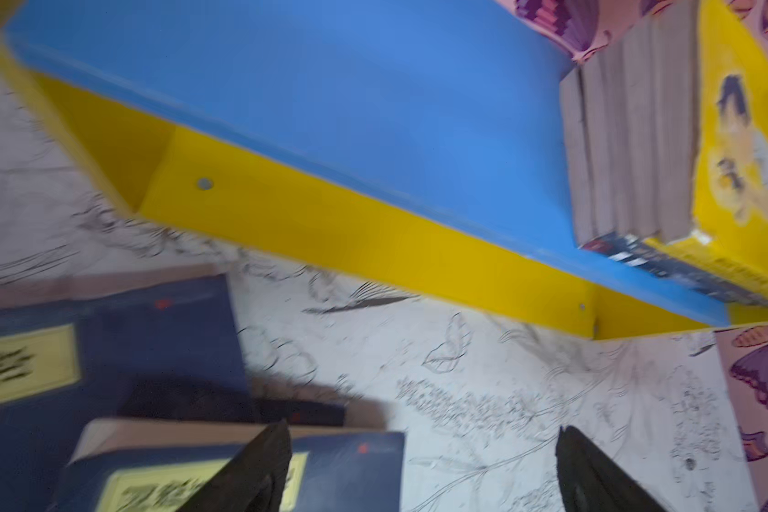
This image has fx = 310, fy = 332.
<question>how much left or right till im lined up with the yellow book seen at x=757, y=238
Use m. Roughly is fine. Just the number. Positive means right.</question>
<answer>+0.20</answer>
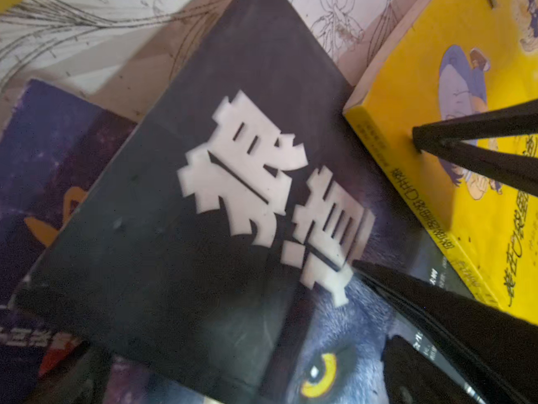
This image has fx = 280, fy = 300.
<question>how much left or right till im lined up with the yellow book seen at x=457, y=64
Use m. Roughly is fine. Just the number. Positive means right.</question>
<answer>+0.13</answer>
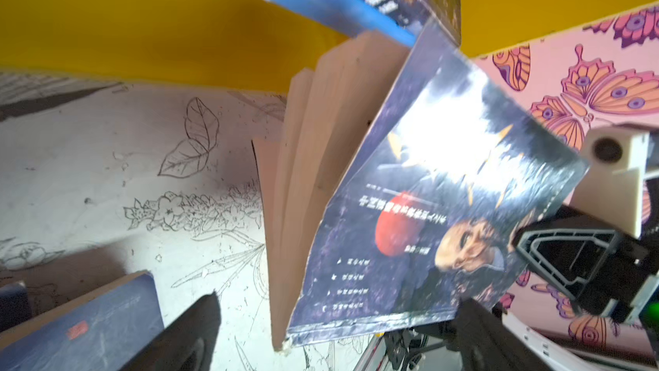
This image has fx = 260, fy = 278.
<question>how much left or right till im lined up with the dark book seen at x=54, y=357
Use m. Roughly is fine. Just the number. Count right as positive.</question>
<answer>-0.13</answer>
